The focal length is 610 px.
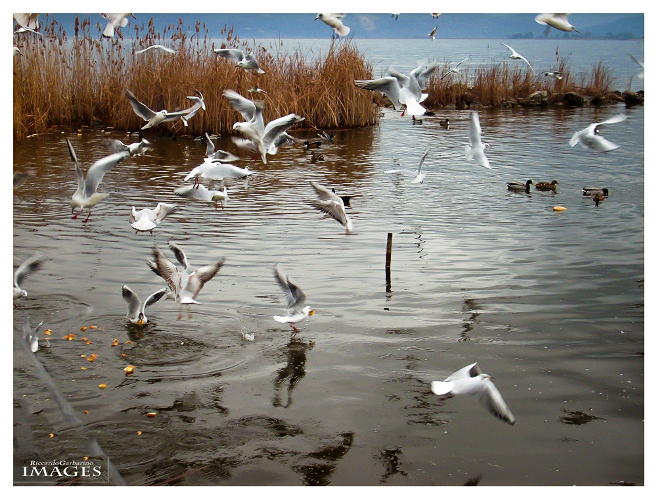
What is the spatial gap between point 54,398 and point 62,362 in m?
0.54

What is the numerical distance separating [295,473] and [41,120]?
13195mm

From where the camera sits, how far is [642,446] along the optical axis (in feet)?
12.5

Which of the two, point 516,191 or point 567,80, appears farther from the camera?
point 567,80

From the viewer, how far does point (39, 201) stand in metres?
9.03

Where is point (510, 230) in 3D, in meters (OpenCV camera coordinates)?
(2.40, -0.25, 8.09)

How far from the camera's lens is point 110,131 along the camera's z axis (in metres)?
15.0

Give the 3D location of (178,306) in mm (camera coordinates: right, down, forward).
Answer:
(-1383, 527, 5645)

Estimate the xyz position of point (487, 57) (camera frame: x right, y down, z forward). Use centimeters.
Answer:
(917, -1104, 3525)

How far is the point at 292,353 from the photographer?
485 centimetres

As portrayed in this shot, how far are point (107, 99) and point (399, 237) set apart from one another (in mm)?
10625

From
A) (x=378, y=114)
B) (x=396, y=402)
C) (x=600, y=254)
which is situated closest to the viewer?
(x=396, y=402)

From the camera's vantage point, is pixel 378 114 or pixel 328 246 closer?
pixel 328 246

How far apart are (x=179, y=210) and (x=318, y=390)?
17.5 feet

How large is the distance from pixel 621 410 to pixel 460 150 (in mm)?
9928

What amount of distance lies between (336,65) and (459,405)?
40.7 feet

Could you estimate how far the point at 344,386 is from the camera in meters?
4.41

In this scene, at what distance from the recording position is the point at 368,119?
16500 millimetres

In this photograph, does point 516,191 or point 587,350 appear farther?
point 516,191

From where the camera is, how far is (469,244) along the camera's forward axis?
24.7ft

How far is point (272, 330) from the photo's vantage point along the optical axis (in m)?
5.21

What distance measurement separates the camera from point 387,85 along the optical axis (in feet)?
16.8

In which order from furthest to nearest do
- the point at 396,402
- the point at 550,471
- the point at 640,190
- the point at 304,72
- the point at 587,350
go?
the point at 304,72 > the point at 640,190 > the point at 587,350 > the point at 396,402 > the point at 550,471
